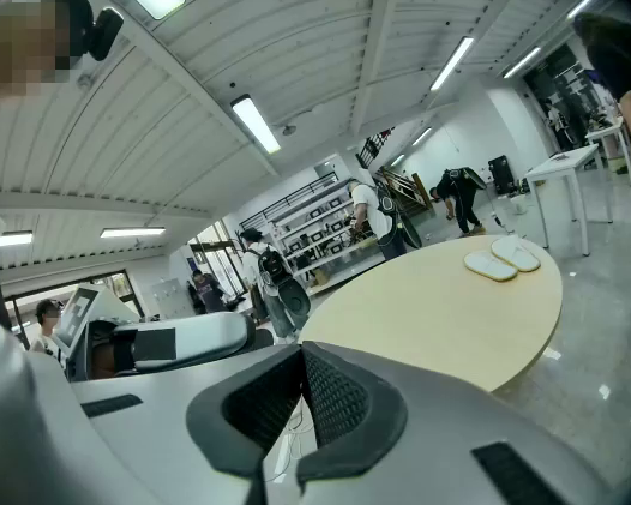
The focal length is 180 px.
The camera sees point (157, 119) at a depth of 1.21 metres.
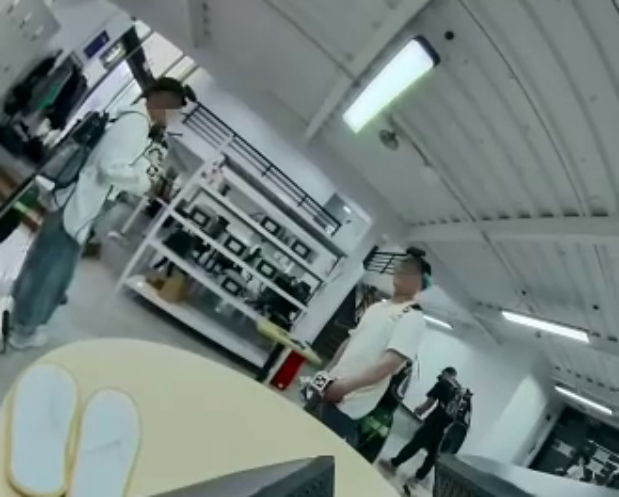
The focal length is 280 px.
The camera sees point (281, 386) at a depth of 3.27 metres.
